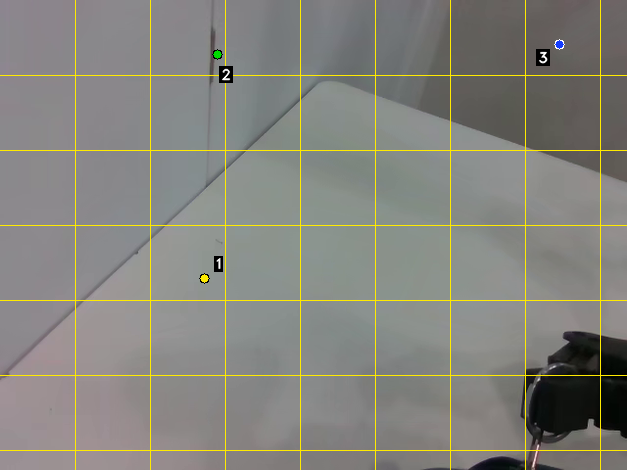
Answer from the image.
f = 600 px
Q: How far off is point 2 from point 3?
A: 888 mm
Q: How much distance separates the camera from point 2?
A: 447 mm
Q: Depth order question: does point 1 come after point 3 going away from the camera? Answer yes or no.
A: no
